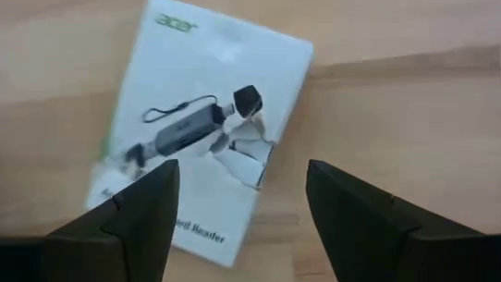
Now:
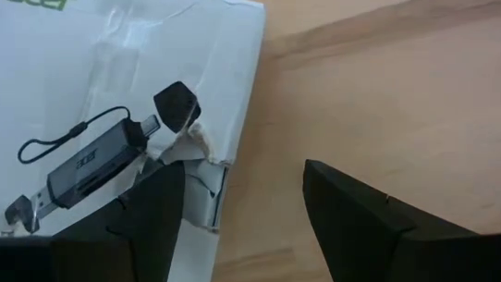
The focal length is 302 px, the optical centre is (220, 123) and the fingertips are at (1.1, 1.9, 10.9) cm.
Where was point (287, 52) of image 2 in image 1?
[322, 76]
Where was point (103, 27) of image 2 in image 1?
[210, 45]
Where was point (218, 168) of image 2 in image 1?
[268, 145]
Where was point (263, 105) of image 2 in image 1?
[304, 108]
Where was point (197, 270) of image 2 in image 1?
[236, 217]
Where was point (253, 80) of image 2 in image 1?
[299, 92]
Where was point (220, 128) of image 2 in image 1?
[273, 119]
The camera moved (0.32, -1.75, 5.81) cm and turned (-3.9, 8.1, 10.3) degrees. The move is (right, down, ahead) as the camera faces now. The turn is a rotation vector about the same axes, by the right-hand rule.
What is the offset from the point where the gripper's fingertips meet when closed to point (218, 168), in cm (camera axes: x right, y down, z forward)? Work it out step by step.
Match in image 1: (268, 145)
Lens distortion: small
Corrected for the turn = (268, 145) rotated by (3.9, -8.1, -10.3) degrees = (226, 119)
Shift in y = 119 - 168 = -49 px
Pixels from centre = 119 - 123 = -4 px
Depth = (focal length * move down - pixels from centre * move ahead) / shift = (302 * (-1.75) - (-4) * 5.81) / (-49) = (-528.5 - (-23.24)) / (-49) = -505.26 / (-49) = 10.3 cm
Right of the camera = (x - centre x) * depth / focal length = (218 - 220) * 10.3 / 302 = -0.1 cm
Down from the camera = (y - centre y) * depth / focal length = (168 - 123) * 10.3 / 302 = 1.5 cm
From the fingertips = (right, down, depth) - fingertips = (-0.1, 1.5, 10.3) - (1.1, 1.9, 10.9) = (-1.2, -0.4, -0.6) cm
If I closed now, would that point be between the fingertips? yes
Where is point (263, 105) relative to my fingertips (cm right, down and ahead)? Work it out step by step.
Match in image 1: (304, 108)
Lens distortion: small
Corrected for the turn = (304, 108) rotated by (3.9, -8.1, -10.3) degrees = (254, 77)
Shift in y = 77 - 105 = -28 px
Pixels from centre = 77 - 123 = -46 px
Depth = (focal length * move down - pixels from centre * move ahead) / shift = (302 * (-1.75) - (-46) * 5.81) / (-28) = (-528.5 - (-267.26)) / (-28) = -261.24 / (-28) = 9.3 cm
Right of the camera = (x - centre x) * depth / focal length = (263 - 220) * 9.3 / 302 = 1.3 cm
Down from the camera = (y - centre y) * depth / focal length = (105 - 123) * 9.3 / 302 = -0.6 cm
From the fingertips = (right, down, depth) - fingertips = (1.3, -0.6, 9.3) - (1.1, 1.9, 10.9) = (0.2, -2.5, -1.6) cm
If I closed now, would that point be between the fingertips? no
